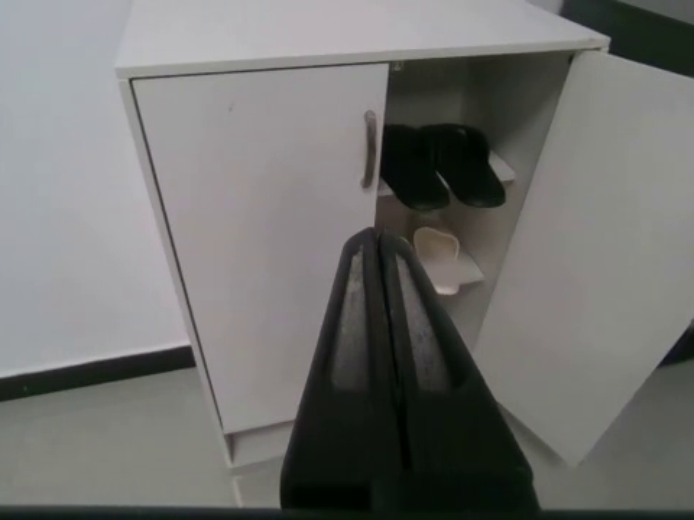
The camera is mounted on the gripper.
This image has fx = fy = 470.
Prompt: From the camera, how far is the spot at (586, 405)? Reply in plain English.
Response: Around 63.5 cm.

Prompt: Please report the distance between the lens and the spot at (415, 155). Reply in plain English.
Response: That's 62.6 cm.

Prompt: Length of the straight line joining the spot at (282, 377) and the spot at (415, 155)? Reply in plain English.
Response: roughly 36.1 cm

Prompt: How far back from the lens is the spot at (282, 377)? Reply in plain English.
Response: 67.7 cm.

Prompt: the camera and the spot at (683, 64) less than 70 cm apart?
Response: yes

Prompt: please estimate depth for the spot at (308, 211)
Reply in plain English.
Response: Close to 49.6 cm.

